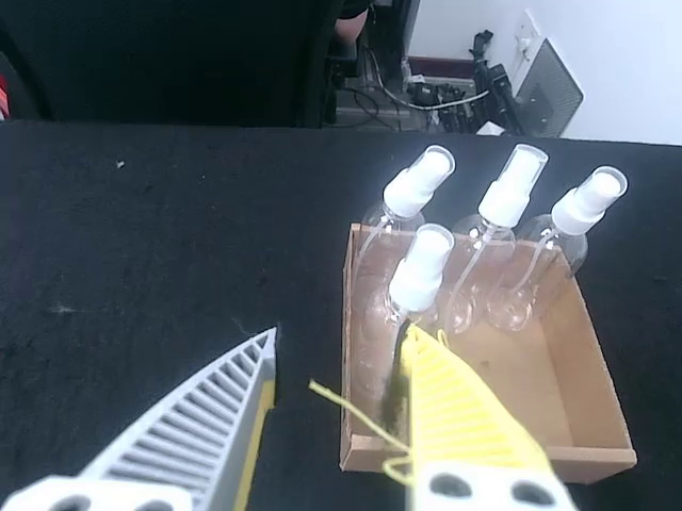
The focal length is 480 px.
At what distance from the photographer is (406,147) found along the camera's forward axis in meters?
0.462

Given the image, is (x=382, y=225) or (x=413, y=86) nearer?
(x=382, y=225)

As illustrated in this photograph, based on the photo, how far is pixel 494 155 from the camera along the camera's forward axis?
0.461 metres

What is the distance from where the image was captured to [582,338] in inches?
12.20

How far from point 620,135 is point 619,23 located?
23.8 cm

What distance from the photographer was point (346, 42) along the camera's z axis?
30.97 inches

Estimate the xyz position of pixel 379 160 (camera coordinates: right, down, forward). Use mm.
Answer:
(47, -83, 449)

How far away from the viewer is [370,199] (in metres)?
0.419

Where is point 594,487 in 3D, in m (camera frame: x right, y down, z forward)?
(0.158, 0.142, 0.291)

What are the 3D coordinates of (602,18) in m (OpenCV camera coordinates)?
(0.611, -0.518, 1.085)

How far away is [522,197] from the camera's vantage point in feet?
0.909

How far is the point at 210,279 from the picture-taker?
1.177 ft

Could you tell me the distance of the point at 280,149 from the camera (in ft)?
1.472

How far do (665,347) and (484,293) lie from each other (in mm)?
134

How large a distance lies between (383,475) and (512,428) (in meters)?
0.224

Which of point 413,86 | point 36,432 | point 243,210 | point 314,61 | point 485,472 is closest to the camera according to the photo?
point 485,472

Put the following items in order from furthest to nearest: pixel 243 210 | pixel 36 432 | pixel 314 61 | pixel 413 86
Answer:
pixel 413 86
pixel 314 61
pixel 243 210
pixel 36 432

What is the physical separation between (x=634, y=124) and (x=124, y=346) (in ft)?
3.487

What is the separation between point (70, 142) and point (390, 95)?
4.139 feet

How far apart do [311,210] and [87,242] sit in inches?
6.89

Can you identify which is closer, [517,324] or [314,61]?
[517,324]

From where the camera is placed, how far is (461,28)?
158.5cm

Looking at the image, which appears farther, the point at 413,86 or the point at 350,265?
the point at 413,86
